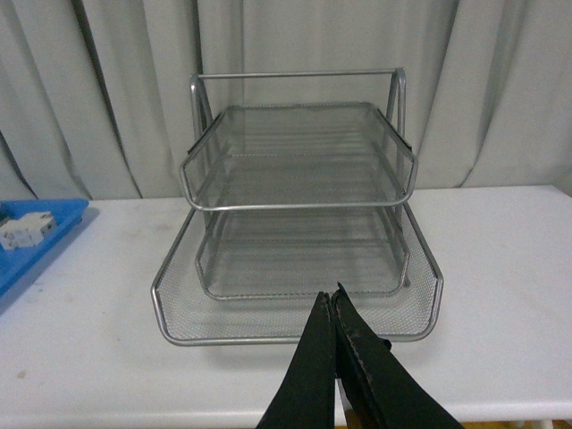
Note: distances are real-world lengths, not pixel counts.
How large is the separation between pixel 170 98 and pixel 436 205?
1.755ft

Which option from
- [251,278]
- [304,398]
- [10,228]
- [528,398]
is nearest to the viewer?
[304,398]

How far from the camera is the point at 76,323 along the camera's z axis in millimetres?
461

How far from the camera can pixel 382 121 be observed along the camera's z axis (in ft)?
1.83

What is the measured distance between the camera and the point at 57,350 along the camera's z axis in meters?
0.42

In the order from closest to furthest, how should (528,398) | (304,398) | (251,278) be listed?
(304,398)
(528,398)
(251,278)

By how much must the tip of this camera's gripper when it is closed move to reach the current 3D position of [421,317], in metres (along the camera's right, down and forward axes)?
(0.113, 0.066, 0.216)

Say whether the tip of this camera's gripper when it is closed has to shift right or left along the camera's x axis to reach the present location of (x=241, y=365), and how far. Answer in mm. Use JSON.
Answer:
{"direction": "left", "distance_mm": 58}

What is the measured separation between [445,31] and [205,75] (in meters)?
0.40

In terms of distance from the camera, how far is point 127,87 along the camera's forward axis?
614 mm

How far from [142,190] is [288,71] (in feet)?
1.27

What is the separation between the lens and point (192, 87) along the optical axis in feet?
1.62

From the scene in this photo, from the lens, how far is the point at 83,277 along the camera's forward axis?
21.30 inches

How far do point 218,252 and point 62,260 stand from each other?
0.26 metres

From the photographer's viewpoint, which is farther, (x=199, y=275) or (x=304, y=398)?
(x=199, y=275)

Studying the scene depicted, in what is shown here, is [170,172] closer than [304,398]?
No

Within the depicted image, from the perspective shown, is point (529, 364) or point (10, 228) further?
point (10, 228)

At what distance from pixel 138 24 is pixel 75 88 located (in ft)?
0.52

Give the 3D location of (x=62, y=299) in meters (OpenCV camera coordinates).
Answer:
(-0.318, 0.115, 0.500)

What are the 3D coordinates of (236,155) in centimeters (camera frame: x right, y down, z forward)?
(-9.8, -12.4, 70.1)

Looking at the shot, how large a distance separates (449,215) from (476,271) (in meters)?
0.16

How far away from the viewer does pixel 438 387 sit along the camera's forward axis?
1.205 ft

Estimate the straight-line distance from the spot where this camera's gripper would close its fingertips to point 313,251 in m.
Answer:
0.48

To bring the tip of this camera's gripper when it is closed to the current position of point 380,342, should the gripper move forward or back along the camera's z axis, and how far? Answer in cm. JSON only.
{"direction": "back", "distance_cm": 2.4}

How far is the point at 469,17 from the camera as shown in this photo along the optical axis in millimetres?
561

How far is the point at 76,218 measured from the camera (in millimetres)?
653

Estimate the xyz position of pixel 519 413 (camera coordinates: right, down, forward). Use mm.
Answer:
(229, 191, 346)
